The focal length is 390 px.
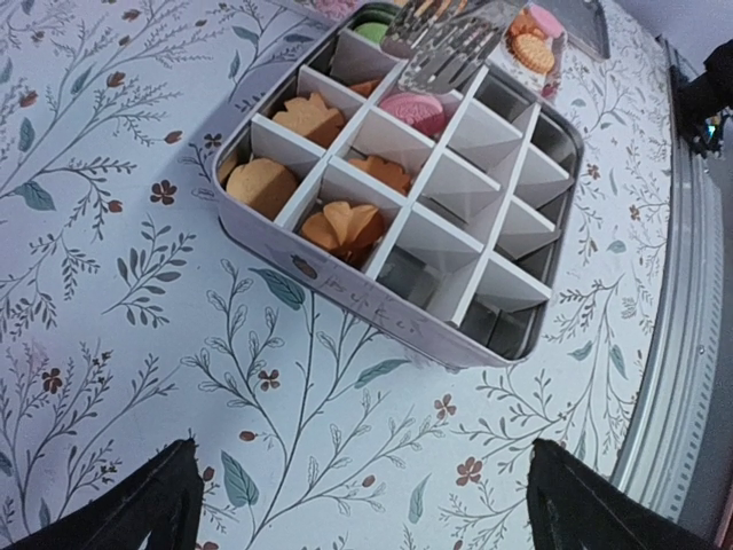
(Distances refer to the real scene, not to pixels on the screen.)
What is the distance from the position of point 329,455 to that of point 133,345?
0.122 meters

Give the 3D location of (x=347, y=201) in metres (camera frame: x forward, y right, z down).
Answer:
(0.196, -0.008, -0.035)

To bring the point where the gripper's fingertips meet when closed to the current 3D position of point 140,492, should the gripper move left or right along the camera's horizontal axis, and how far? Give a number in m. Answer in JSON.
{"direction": "left", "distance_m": 0.047}

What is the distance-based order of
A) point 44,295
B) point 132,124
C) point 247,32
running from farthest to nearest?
1. point 247,32
2. point 132,124
3. point 44,295

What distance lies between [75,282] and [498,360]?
0.230m

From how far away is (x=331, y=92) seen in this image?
200 millimetres

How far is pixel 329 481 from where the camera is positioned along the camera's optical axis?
0.192 m

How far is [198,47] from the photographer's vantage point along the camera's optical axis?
0.237 m

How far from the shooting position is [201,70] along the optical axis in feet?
0.766

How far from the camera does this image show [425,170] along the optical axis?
19.4 cm

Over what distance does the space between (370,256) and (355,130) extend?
0.067 meters

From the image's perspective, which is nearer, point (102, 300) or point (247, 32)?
point (102, 300)

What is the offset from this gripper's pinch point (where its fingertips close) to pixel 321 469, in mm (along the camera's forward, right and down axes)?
(99, -23, 56)

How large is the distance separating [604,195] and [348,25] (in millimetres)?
261

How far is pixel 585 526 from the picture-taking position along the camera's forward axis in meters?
0.061

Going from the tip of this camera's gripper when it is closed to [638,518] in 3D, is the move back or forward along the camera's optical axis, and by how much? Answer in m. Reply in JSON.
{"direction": "back", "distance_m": 0.043}

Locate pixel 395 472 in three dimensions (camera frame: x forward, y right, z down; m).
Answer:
(0.202, 0.019, 0.116)

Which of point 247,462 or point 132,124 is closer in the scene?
point 247,462

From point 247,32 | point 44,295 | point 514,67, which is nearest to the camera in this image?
point 44,295

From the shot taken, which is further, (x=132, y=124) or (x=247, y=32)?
(x=247, y=32)

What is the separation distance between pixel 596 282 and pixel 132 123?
1.179ft

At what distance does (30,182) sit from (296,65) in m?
0.186

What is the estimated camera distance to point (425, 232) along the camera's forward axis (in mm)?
196

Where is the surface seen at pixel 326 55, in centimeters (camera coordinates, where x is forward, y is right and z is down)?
(22.0, -2.3, -13.5)

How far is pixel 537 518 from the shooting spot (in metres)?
0.082

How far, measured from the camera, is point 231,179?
0.649 feet

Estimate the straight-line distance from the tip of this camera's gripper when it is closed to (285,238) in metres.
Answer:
0.104
